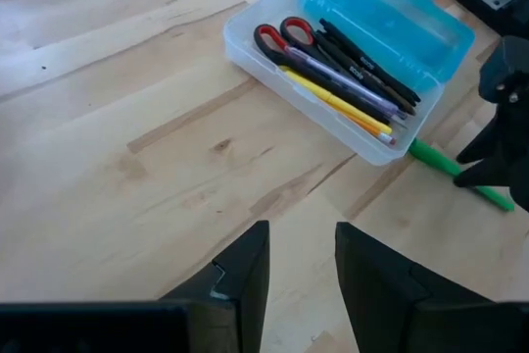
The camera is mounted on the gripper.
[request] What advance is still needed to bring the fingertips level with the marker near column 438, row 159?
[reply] about 23.4 centimetres
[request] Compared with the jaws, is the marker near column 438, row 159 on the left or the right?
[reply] right
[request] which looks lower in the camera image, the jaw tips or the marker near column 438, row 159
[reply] the jaw tips
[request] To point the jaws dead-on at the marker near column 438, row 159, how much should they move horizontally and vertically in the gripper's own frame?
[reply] 16.7 centimetres to the right; 4.0 centimetres down
